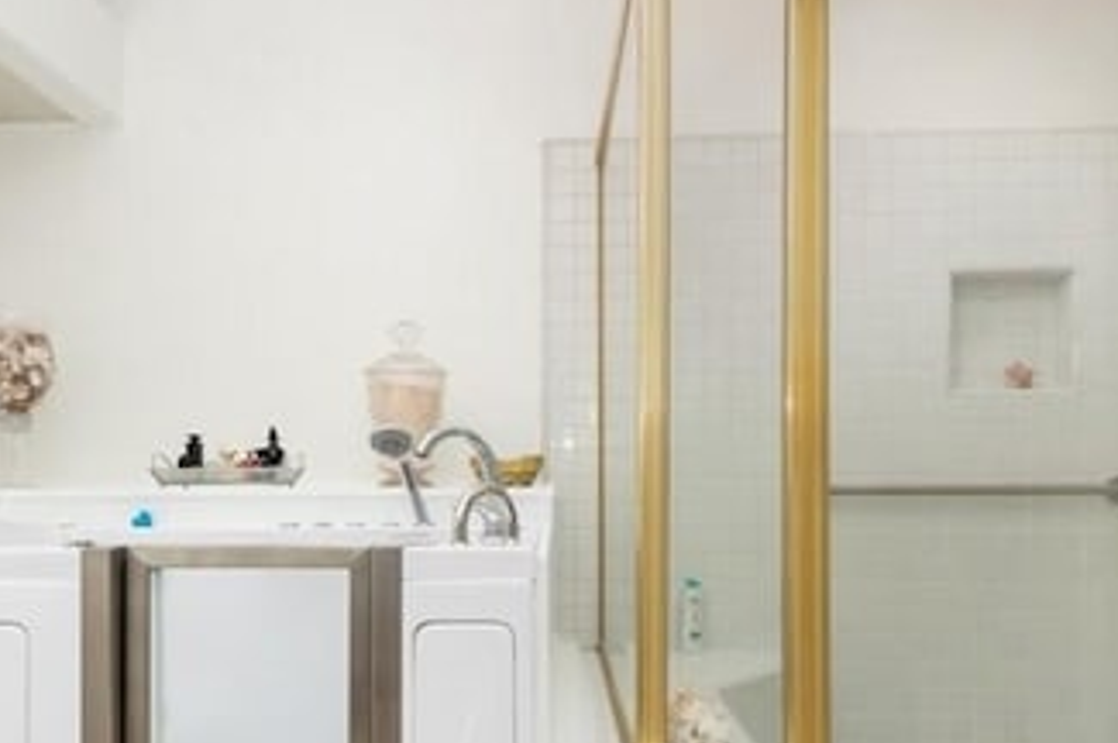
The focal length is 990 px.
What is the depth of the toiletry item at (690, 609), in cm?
170.2
